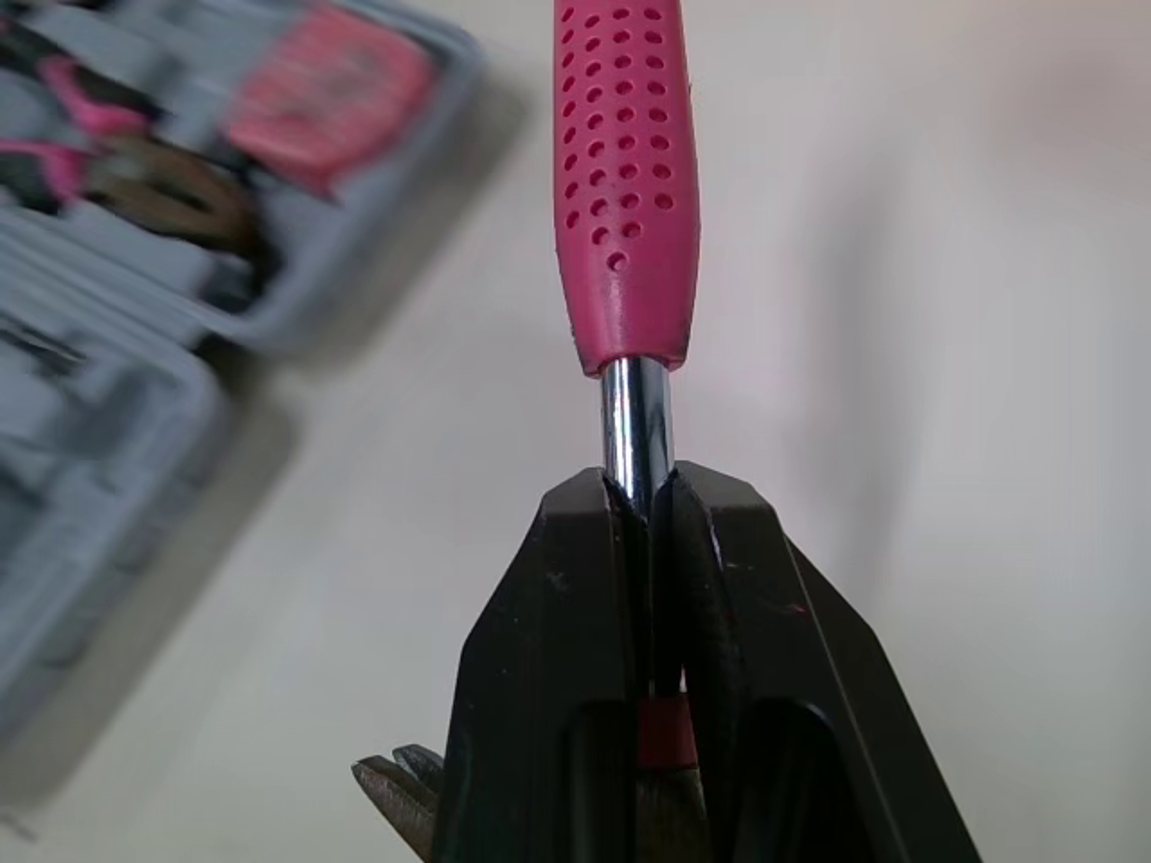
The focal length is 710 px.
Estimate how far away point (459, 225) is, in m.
0.212
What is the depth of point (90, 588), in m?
0.165
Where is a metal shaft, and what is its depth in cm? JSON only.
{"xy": [637, 394], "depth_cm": 9.9}
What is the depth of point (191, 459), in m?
0.177
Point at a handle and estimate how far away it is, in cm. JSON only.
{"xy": [624, 142], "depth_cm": 10.9}
